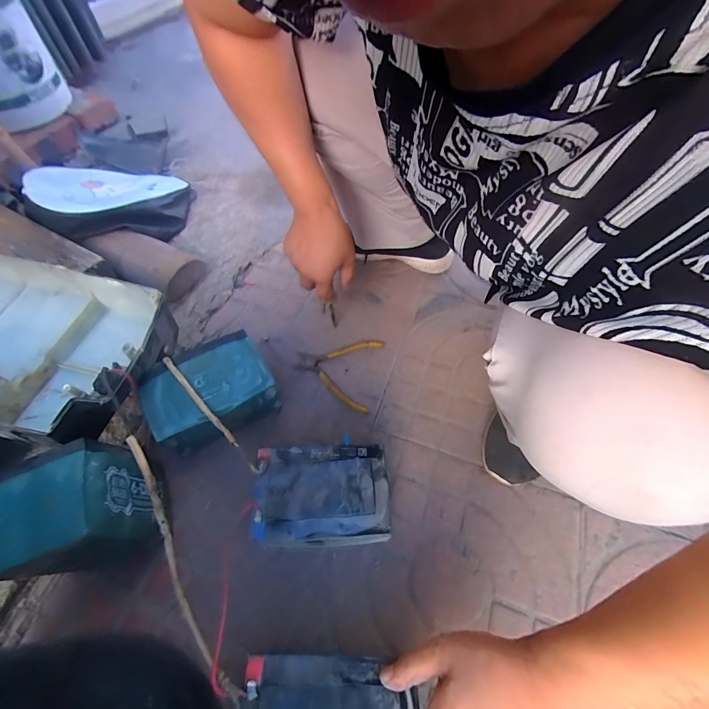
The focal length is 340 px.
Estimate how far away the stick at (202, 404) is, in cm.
42.0
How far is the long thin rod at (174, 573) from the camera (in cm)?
30.6
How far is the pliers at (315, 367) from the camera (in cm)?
56.8
